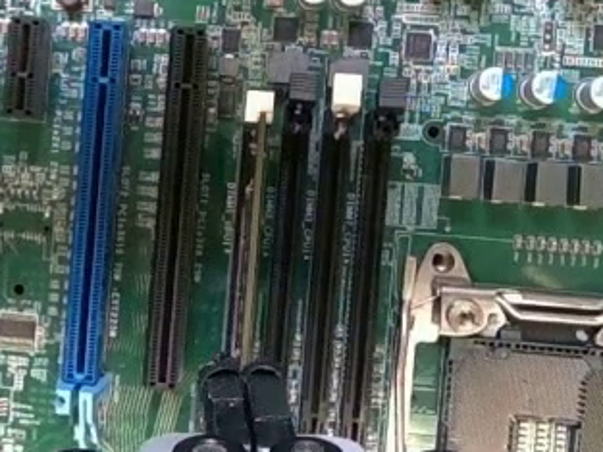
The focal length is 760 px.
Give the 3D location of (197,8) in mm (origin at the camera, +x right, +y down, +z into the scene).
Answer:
(-26, -56, 190)

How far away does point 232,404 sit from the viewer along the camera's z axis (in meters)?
0.138

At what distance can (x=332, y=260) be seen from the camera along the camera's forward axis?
0.193 meters

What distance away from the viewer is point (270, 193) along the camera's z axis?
0.193 m

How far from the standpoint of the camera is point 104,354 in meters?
0.193

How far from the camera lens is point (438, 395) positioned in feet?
0.656

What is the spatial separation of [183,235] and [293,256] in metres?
0.028

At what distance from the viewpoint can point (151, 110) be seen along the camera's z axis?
190 millimetres

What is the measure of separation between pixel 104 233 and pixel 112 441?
2.17 inches

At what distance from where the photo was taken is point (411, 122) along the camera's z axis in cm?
19.7

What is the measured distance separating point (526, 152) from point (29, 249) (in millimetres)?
128

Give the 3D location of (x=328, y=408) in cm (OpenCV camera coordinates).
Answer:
(0.6, 4.5, 19.6)

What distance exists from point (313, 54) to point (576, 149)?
0.228 feet

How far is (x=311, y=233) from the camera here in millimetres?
195
